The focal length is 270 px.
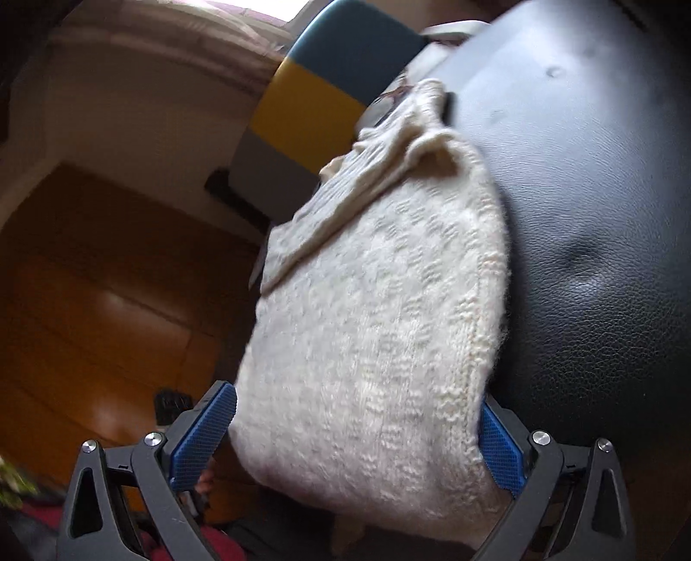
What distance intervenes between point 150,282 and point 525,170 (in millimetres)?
1717

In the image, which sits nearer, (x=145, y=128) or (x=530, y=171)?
(x=530, y=171)

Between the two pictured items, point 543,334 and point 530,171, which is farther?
point 530,171

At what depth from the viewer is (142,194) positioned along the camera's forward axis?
148.4 cm

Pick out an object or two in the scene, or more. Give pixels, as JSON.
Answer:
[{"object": "sweater", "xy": [372, 311]}, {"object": "leather seat", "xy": [596, 216]}]

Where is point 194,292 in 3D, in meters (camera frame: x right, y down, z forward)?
(-0.882, -0.063, 1.451)

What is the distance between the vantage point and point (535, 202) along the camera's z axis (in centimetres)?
10.4

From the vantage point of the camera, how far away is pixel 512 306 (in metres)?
0.11

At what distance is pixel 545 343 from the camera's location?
0.08m

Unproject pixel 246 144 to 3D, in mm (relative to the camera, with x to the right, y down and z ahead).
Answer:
(-452, -761, 1068)

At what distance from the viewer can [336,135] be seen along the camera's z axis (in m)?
0.95

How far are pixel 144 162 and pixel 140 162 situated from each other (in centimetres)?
4.3

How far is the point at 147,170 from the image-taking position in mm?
1329

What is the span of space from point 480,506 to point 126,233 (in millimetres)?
2015

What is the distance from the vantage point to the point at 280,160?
1.09 meters

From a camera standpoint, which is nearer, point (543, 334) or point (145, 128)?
point (543, 334)

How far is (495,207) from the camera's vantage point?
0.377ft

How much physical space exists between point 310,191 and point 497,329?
121.6cm
